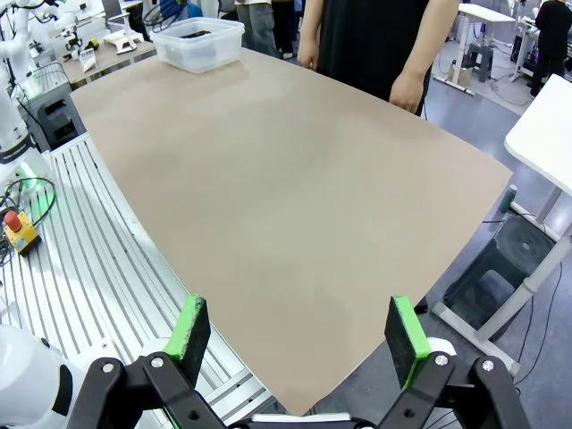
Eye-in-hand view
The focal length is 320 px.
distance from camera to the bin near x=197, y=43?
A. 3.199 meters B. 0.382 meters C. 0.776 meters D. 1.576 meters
C
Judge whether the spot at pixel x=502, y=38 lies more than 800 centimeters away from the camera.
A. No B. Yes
A
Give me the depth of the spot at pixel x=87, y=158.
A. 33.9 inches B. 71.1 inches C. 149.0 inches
A
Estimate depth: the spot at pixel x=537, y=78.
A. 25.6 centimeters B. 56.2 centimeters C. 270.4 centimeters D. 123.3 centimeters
C
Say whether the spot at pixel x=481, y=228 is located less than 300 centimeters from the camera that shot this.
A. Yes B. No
A
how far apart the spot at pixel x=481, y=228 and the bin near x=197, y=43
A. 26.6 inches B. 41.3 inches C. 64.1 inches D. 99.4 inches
C
